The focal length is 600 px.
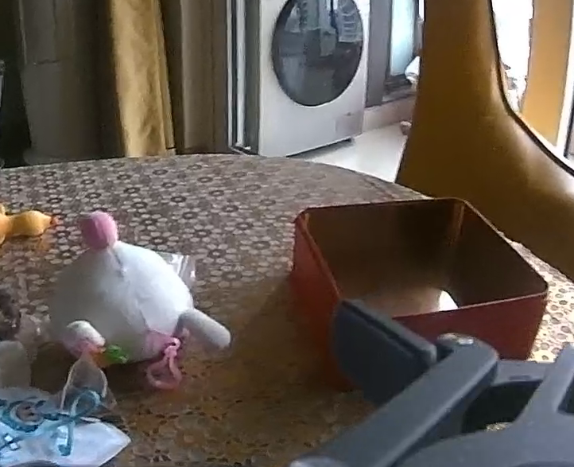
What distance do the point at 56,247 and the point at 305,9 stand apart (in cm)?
166.9

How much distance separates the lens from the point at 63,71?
176.0cm

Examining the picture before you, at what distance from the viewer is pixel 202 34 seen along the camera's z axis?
1.76 m

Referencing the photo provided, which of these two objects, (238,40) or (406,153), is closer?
(406,153)

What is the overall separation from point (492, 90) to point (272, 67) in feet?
3.90

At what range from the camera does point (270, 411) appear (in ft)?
1.31

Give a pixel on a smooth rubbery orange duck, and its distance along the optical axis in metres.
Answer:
[0, 223], 0.565 metres

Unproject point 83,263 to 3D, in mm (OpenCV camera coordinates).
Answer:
(-143, 23, 401)

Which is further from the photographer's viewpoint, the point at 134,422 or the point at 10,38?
the point at 10,38

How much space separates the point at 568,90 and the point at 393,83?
166.5cm

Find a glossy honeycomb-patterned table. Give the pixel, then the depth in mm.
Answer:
[238,196], 708 mm

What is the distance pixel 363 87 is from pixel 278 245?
1.91 m

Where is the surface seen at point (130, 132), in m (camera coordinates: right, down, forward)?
(-0.488, -0.316, 1.788)

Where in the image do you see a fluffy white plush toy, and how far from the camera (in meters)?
[119, 300], 0.387 meters

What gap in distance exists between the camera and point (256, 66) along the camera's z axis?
1949 mm

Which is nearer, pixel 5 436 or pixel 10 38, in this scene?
pixel 5 436

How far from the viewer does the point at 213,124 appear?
1.90 m

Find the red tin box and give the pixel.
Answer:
(421, 308)

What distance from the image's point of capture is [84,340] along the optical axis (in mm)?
348

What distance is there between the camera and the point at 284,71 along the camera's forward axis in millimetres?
2044

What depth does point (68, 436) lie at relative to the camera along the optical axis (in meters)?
0.33
